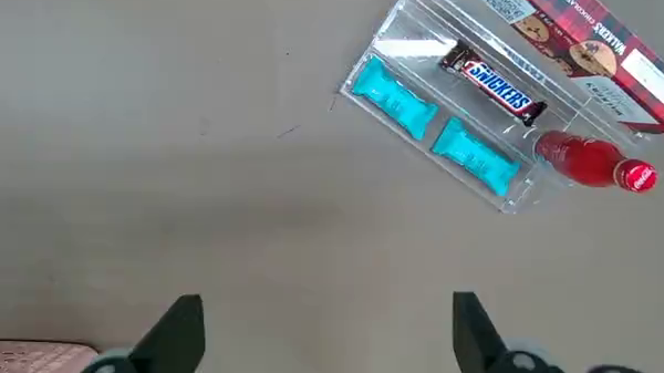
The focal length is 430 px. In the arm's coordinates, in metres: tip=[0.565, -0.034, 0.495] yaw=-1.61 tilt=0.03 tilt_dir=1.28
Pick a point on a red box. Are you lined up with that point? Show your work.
Red box: at (590, 31)
Going straight down, the gripper lands at: (359, 145)
Gap right in the image ≈ 0.215 m
Gap up in the image ≈ 0.129 m
Image right, in the arm's axes = (cos(yaw), sin(yaw)) = (cos(-1.61), sin(-1.61)) = (-0.039, -0.999)
Image up, in the arm's axes = (-sin(yaw), cos(yaw)) = (0.999, -0.039)
Move = gap right · image right + gap up · image up = 0.215 · (-0.039, -0.999) + 0.129 · (0.999, -0.039) = (0.120, -0.220) m
Goal = tip + move = (0.565, -0.034) + (0.120, -0.220) = (0.685, -0.254) m
Length of the move = √(0.120² + (-0.220)²) = 0.251 m
Lined up (within 0.02 m)? 0.251 ≥ 0.02, so no
